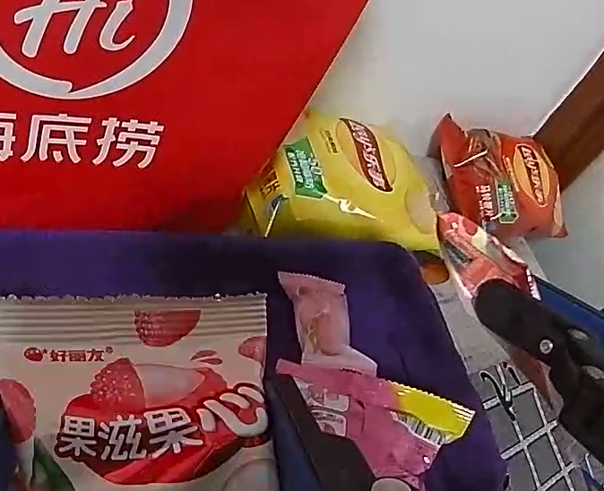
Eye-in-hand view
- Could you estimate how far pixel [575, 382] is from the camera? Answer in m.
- about 0.149 meters
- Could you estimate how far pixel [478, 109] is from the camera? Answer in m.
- about 0.538 meters
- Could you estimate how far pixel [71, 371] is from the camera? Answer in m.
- about 0.102 meters
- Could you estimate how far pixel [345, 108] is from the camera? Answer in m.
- about 0.456 meters
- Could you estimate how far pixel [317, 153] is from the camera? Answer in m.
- about 0.372 meters
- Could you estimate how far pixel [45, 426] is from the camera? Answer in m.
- about 0.095 meters
